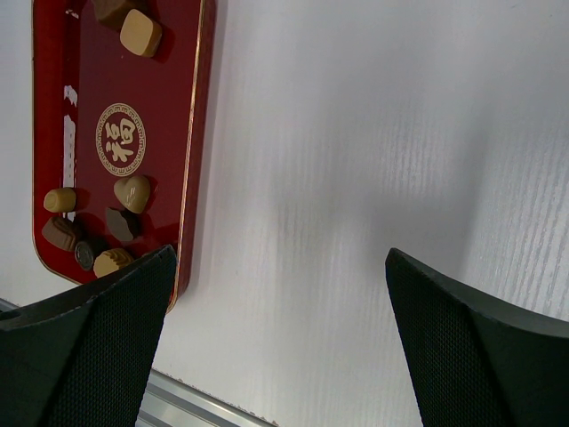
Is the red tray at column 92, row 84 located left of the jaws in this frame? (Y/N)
Y.
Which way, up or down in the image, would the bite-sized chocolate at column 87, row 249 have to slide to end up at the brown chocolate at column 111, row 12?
Up.
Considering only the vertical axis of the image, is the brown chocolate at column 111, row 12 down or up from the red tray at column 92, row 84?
Up.
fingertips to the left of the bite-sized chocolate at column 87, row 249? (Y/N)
N.
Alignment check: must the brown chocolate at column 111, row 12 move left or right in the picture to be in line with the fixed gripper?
Right.
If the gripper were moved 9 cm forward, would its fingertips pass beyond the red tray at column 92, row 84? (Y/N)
N.
